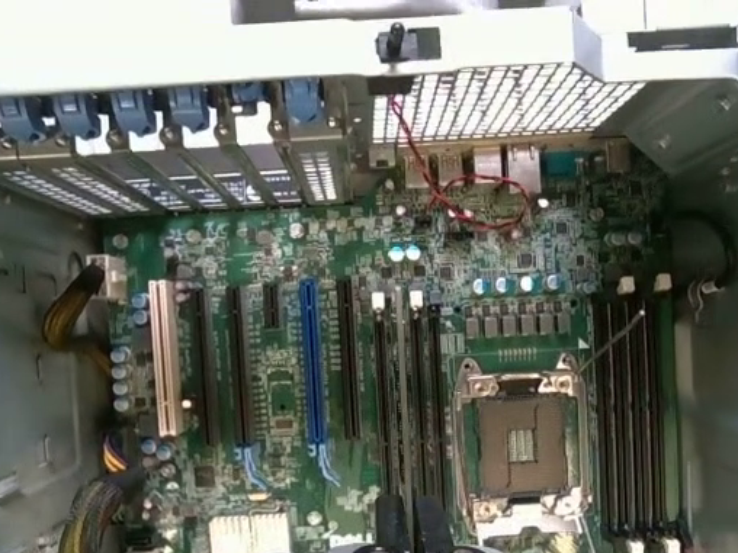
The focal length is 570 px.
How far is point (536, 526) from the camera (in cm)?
32.4
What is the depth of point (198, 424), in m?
0.329
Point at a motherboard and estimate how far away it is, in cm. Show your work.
Position in the image: (317, 359)
Edge pixels: (114, 395), (673, 370)
Size in pixels = √((673 - 114)² + (395 - 370)²) = 560 px
True size ≈ 32.0 cm
Distance = focal length × true size / size in pixels = 570 × 32.0 / 560 = 32.6 cm
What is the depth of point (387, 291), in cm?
32.7
